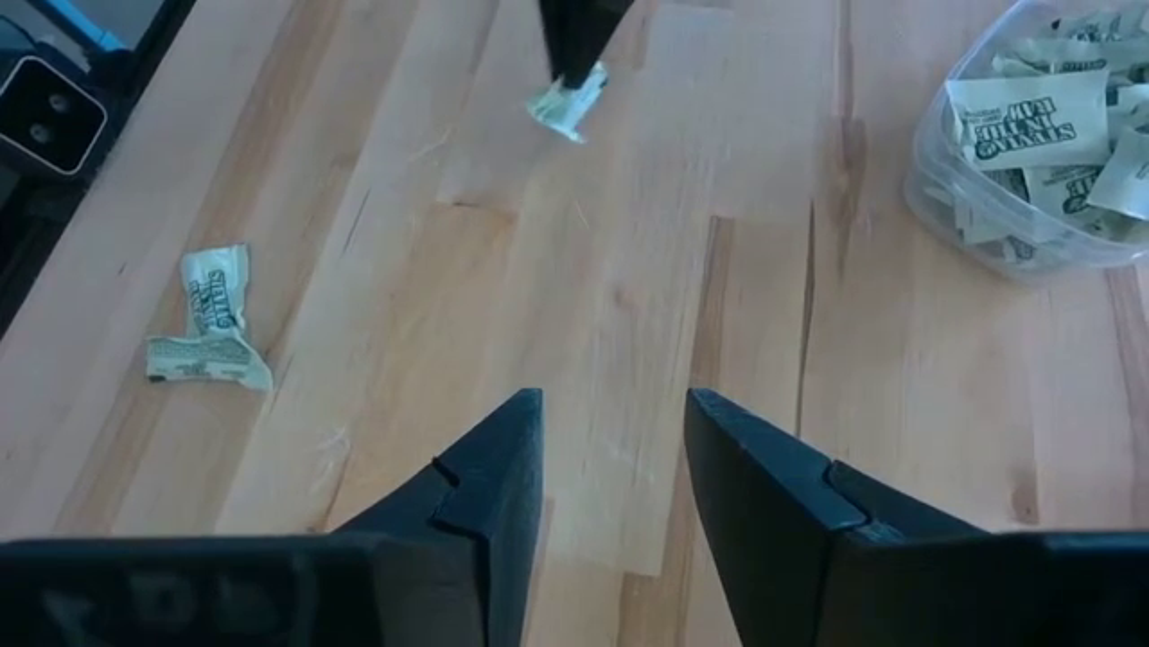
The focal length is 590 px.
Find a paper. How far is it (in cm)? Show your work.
Position in the image: (1031, 119)
Endpoints: (1026, 77), (1032, 165)
Span in pixels = sqrt((1032 - 1026)**2 + (165 - 77)**2) = 88 px
Actual span ~ 3.3 cm
Distance from the camera = focal length * actual span / span in pixels = 590 * 3.3 / 88 = 22.1 cm
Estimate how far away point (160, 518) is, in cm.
23.6
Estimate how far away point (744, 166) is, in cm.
27.3
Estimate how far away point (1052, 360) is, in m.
0.229
